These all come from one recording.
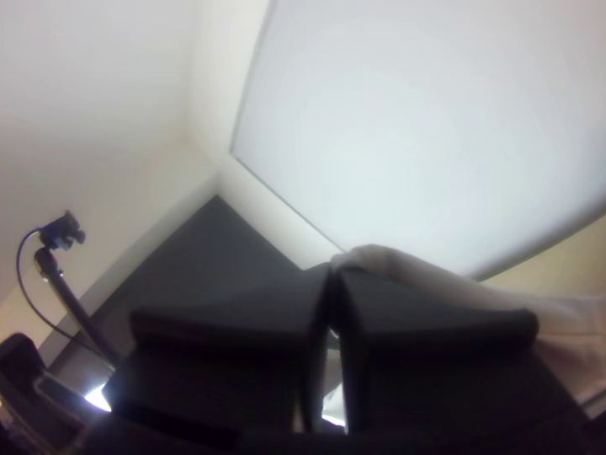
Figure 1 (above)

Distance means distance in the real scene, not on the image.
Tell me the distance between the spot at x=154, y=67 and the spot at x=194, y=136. Around 68.1 cm.
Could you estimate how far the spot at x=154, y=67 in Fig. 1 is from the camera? Around 111.6 cm.
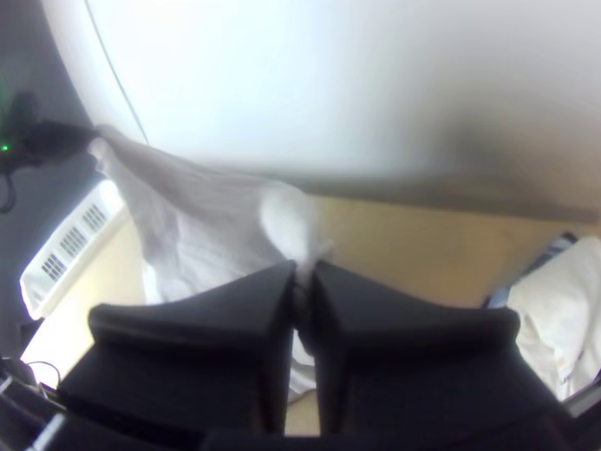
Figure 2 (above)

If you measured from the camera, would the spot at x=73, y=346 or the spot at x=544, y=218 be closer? The spot at x=73, y=346.
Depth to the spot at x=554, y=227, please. Around 38.4 cm.
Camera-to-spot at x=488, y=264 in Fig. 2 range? Around 39.3 cm.
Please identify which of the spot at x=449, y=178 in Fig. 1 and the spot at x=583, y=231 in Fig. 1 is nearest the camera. The spot at x=583, y=231 in Fig. 1.
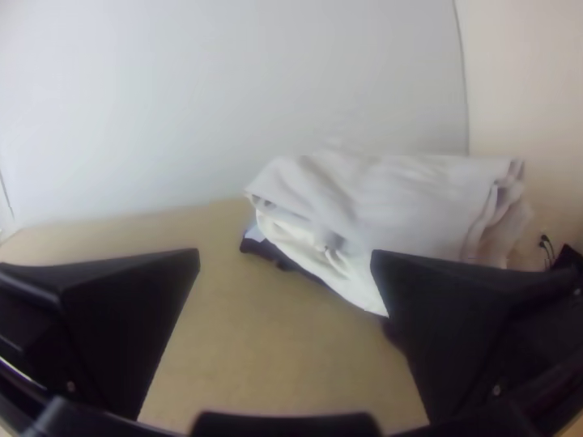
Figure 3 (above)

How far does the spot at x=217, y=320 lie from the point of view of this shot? Around 27.5 cm.
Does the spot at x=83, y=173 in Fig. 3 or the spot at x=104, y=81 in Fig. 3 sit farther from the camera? The spot at x=83, y=173 in Fig. 3.
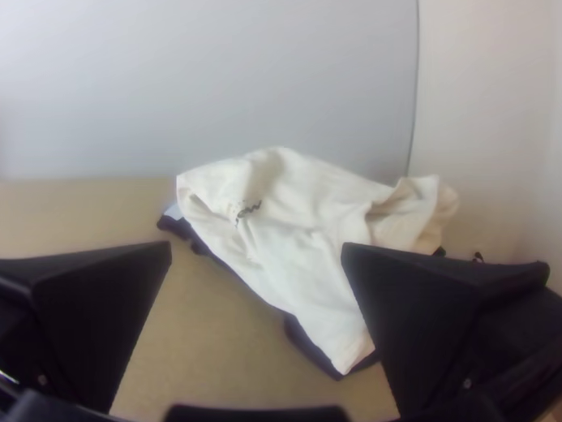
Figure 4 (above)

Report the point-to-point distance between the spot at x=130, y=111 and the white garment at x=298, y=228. Around 61.5 cm.
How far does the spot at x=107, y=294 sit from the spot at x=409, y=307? Around 8.0 cm.
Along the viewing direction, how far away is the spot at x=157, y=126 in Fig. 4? Around 65.0 cm.
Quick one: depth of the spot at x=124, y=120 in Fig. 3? Around 65.8 cm.
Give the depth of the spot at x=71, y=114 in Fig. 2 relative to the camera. Around 122.8 cm.
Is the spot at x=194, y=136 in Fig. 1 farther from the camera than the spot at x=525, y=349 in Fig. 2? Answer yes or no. Yes.
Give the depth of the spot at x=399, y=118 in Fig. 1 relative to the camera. Around 86.6 cm.
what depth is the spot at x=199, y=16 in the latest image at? Around 53.4 cm.
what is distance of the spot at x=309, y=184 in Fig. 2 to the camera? Around 87.7 cm.
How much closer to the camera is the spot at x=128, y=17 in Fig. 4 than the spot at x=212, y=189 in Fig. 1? 151.0 cm.
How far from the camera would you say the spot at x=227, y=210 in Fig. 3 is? Around 54.0 cm.
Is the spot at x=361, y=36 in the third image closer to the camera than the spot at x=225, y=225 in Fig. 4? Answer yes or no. No.
